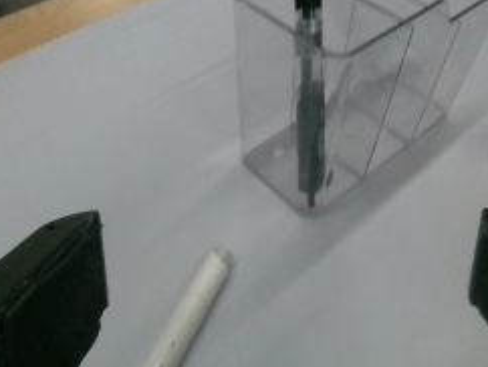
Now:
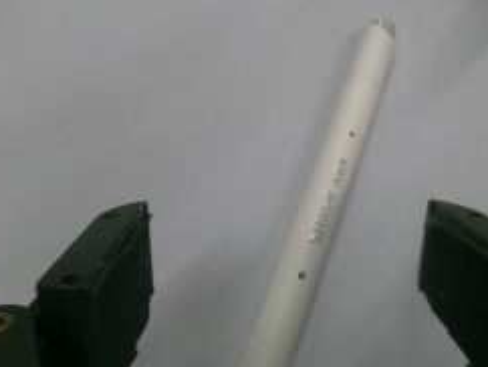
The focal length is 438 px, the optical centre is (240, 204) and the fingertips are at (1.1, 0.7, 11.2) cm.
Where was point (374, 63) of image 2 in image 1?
[205, 284]
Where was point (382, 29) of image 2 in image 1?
[217, 256]
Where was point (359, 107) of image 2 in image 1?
[184, 322]
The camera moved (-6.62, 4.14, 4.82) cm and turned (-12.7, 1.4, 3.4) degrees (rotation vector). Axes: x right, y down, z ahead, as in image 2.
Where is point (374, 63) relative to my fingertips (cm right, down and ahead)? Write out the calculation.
In image 1: (205, 284)
Lens distortion: small
Without the rotation = (205, 284) rotated by (12.7, -1.4, -3.4) degrees = (197, 188)
Disparity in x = 197 − 374 = -177 px
Pixels from centre = 197 − 240 = -43 px
Depth = (focal length × move right − pixels from centre × move ahead) / disparity = (438 × (-6.62) − (-43) × 4.82) / (-177) = (-2899.56 − (-207.26)) / (-177) = -2692.3 / (-177) = 15.2 cm
Right of the camera = (x − centre x) × depth / focal length = (374 − 240) × 15.2 / 438 = 4.7 cm
Down from the camera = (y − centre y) × depth / focal length = (63 − 204) × 15.2 / 438 = -4.9 cm
From the fingertips = (right, down, depth) − fingertips = (4.7, -4.9, 15.2) − (1.1, 0.7, 11.2) = (3.6, -5.6, 4.0) cm
Is that point where the fingertips would close? no
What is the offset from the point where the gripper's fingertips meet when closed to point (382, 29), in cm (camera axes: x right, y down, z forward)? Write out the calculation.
In image 1: (217, 256)
Lens distortion: small
Without the rotation = (217, 256) rotated by (12.7, -1.4, -3.4) degrees = (207, 160)
Disparity in x = 207 − 382 = -175 px
Pixels from centre = 207 − 240 = -33 px
Depth = (focal length × move right − pixels from centre × move ahead) / disparity = (438 × (-6.62) − (-33) × 4.82) / (-175) = (-2899.56 − (-159.06)) / (-175) = -2740.5 / (-175) = 15.7 cm
Right of the camera = (x − centre x) × depth / focal length = (382 − 240) × 15.7 / 438 = 5.1 cm
Down from the camera = (y − centre y) × depth / focal length = (29 − 204) × 15.7 / 438 = -6.3 cm
From the fingertips = (right, down, depth) − fingertips = (5.1, -6.3, 15.7) − (1.1, 0.7, 11.2) = (4.0, -7.0, 4.5) cm
Is that point where the fingertips would close? no
